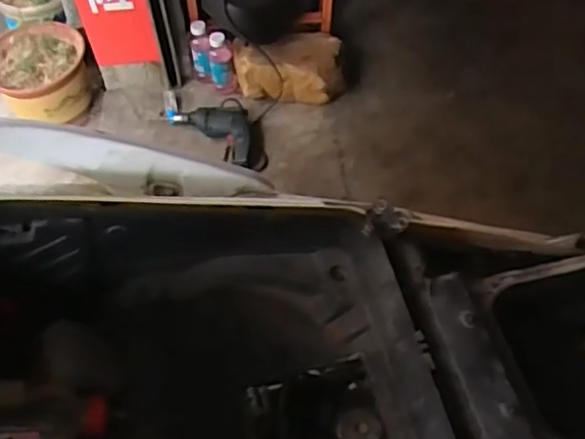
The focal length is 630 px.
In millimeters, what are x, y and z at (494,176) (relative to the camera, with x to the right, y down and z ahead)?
(568, -122, 1760)

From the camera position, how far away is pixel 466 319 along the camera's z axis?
0.698m

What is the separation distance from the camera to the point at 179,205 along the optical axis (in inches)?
27.40

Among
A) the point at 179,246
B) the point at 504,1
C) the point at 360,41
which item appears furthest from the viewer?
the point at 504,1

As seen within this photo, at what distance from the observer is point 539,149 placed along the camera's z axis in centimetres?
190.6

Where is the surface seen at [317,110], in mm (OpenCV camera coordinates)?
(74, -330, 1898)

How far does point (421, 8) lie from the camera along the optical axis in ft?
6.973

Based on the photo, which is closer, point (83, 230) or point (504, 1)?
point (83, 230)

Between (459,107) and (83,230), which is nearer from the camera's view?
(83,230)

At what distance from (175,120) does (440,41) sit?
87.7cm

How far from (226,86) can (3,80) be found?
2.167ft

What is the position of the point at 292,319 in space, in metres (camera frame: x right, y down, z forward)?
(0.000, 0.125, 0.788)

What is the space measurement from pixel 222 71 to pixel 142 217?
131.3cm

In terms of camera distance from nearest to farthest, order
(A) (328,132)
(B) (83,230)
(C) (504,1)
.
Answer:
(B) (83,230) → (A) (328,132) → (C) (504,1)

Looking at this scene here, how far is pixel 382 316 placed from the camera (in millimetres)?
733

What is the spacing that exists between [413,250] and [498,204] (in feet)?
3.433

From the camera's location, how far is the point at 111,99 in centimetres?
199.5

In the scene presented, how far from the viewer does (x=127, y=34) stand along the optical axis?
1.823 m

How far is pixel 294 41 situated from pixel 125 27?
1.621 feet

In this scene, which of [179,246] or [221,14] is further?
[221,14]

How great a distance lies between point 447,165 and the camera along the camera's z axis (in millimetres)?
1798

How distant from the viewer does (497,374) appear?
66.3cm

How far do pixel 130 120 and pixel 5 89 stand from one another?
39.4 cm
